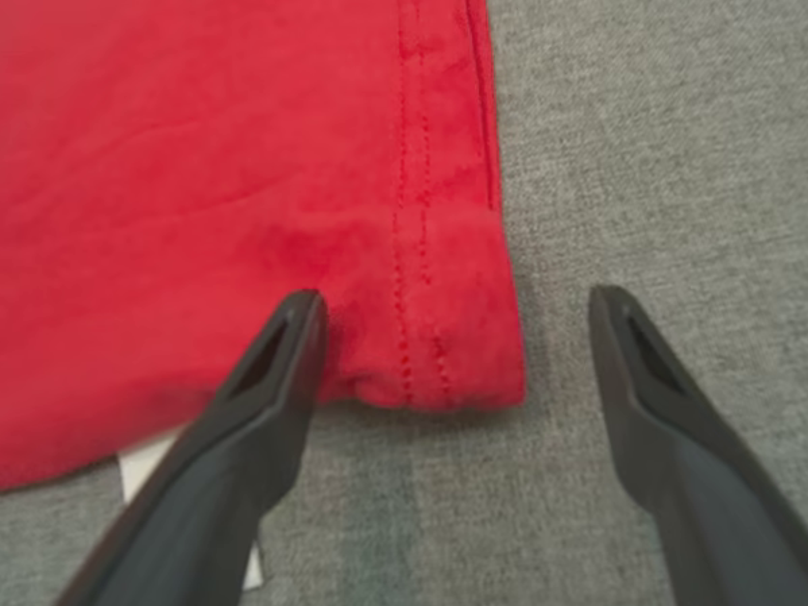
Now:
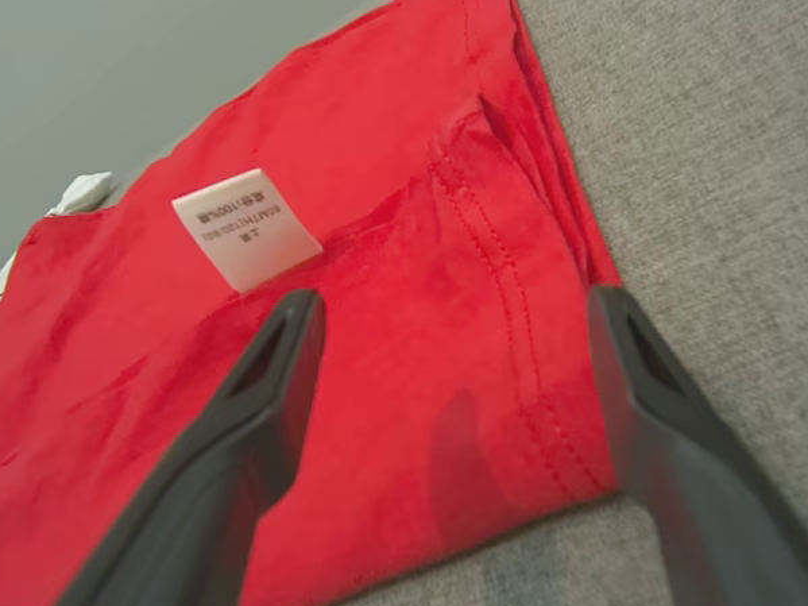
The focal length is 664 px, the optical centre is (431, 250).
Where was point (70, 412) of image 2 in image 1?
out of view
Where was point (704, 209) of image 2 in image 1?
out of view
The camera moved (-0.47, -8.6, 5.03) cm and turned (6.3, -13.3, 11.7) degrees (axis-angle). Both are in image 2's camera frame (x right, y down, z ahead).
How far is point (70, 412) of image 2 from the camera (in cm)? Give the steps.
In image 1: out of view, so can't triangulate
Depth ≈ 20.9 cm
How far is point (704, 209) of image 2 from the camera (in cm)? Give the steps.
In image 1: out of view, so can't triangulate
Depth ≈ 12.7 cm
